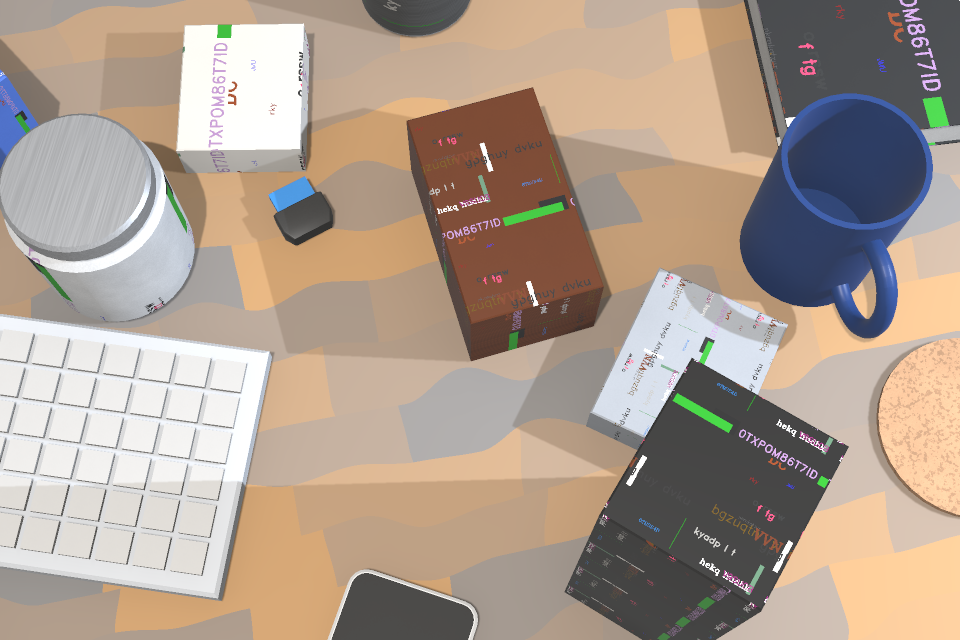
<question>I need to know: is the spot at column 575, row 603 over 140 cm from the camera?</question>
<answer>No.</answer>
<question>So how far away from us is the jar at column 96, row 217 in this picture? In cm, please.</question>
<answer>Depth: 63.2 cm.</answer>
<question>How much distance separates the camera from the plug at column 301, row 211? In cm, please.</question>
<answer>Its depth is about 72.7 cm.</answer>
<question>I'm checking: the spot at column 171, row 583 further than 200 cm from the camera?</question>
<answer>No.</answer>
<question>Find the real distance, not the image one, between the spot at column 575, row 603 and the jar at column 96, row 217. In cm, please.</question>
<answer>Roughly 30.2 cm in a straight line.</answer>
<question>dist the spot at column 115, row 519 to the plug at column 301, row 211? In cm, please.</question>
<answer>Best guess: 19.1 cm.</answer>
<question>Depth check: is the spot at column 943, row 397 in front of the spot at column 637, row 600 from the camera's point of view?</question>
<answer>No.</answer>
